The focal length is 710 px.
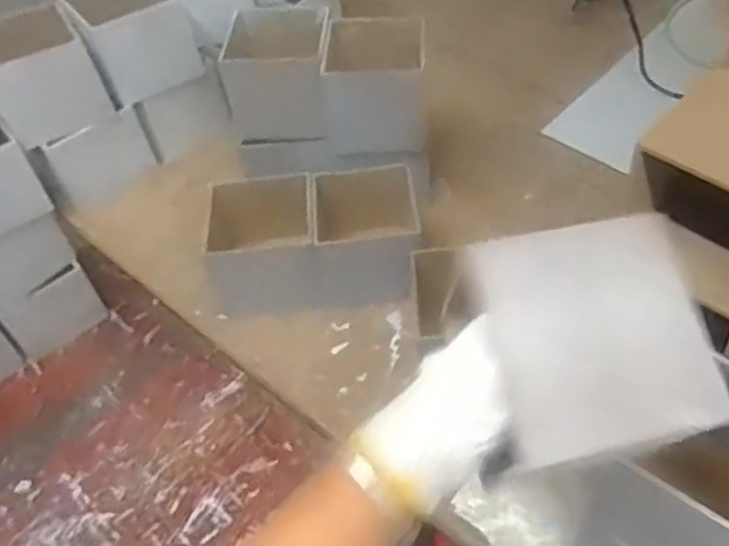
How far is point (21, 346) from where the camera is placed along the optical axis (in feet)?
3.405

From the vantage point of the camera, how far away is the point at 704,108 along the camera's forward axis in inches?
18.53

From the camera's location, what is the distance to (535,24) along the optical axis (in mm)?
1156

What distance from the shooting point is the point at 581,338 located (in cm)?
34.0

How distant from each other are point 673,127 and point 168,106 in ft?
2.319

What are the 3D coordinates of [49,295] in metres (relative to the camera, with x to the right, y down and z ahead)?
(-0.411, 0.026, 1.023)

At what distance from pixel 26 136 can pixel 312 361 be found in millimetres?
428

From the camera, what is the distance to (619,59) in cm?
107.1

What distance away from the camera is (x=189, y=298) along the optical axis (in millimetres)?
855

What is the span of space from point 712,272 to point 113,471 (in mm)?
758

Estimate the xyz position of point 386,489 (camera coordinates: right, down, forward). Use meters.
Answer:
(0.012, 0.103, 0.352)

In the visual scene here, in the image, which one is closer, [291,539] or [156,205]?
[291,539]

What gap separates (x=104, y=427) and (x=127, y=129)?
0.383m

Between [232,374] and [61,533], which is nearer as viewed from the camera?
[61,533]

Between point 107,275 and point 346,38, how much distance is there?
514mm

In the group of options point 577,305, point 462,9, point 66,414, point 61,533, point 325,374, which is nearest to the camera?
point 577,305

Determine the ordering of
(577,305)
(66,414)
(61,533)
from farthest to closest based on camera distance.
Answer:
(66,414), (61,533), (577,305)

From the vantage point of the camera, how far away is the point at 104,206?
0.948 meters

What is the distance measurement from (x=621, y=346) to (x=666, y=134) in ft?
0.636

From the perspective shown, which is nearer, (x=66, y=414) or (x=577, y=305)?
(x=577, y=305)

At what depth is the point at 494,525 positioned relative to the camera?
2.115ft

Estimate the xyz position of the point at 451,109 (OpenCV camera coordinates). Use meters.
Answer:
(0.131, -0.242, 1.028)

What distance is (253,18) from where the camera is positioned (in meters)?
0.877
